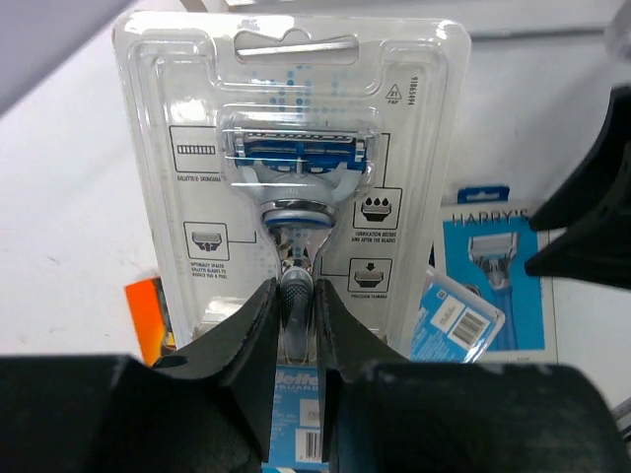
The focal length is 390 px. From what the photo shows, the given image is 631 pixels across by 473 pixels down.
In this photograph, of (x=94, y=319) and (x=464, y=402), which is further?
(x=94, y=319)

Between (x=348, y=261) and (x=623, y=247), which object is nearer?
(x=348, y=261)

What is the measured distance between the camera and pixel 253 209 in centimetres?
13.5

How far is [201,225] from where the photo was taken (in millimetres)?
139

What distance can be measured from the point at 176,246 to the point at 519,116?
410 millimetres

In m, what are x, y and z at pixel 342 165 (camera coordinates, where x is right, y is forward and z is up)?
(0.009, 0.122, 0.024)

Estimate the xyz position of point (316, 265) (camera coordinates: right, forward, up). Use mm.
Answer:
(1, 144, -9)

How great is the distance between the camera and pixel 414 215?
135mm

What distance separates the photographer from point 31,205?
47.9 cm

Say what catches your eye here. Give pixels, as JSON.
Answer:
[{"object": "clear razor pack", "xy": [291, 148]}]

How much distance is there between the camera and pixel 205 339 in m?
0.087

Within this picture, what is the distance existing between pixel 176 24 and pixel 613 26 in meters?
0.496

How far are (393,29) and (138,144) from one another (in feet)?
0.284

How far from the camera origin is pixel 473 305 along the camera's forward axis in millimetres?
364

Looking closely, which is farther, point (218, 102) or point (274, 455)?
point (274, 455)

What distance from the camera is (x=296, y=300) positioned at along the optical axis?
135 mm

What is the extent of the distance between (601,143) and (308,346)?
262 mm

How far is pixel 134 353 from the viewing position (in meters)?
0.460
